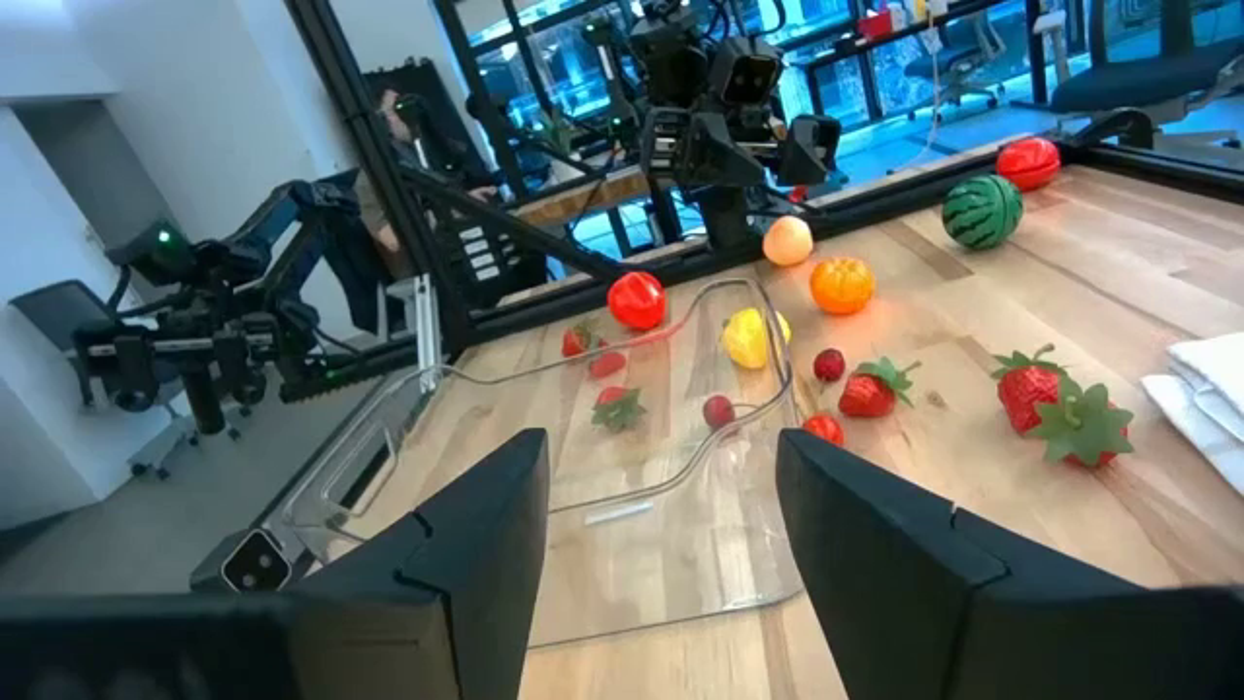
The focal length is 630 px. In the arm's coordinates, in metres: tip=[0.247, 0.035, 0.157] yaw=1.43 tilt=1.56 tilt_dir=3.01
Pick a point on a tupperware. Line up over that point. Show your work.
Tupperware: at (642, 485)
Going straight down, the gripper lands: below the picture
Gap right in the picture ≈ -0.053 m
Gap up in the picture ≈ 0.256 m
Picture right, in the arm's axes = (cos(yaw), sin(yaw)) = (cos(1.43), sin(1.43)) = (0.140, 0.990)
Picture up, in the arm's axes = (-sin(yaw), cos(yaw)) = (-0.990, 0.140)
Move = gap right * picture right + gap up * picture up = -0.053 * (0.140, 0.990) + 0.256 * (-0.990, 0.140) = (-0.261, -0.017) m
Goal = tip + move = (0.247, 0.035) + (-0.261, -0.017) = (-0.014, 0.018) m
Length of the move = sqrt((-0.261)^2 + (-0.017)^2) = 0.262 m
Lined up before moving (within 0.02 m)? 0.262 >= 0.02, so no
